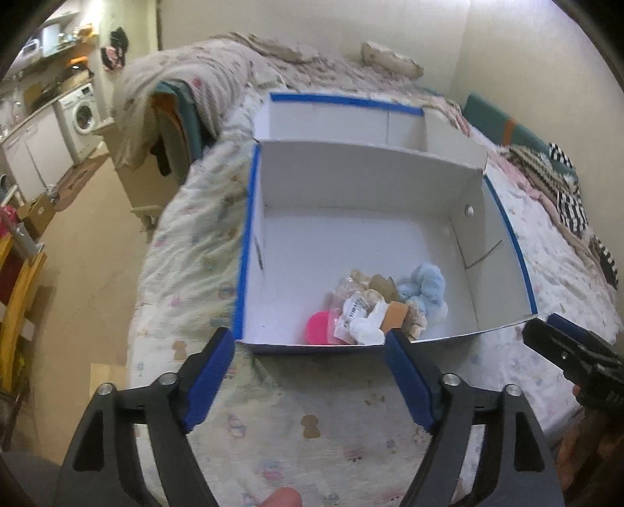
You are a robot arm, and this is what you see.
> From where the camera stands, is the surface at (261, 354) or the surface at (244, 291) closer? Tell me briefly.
Should be the surface at (244, 291).
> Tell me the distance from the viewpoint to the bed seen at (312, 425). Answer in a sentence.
The depth is 21.7cm.
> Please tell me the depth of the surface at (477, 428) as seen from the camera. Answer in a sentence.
That's 20.5cm.
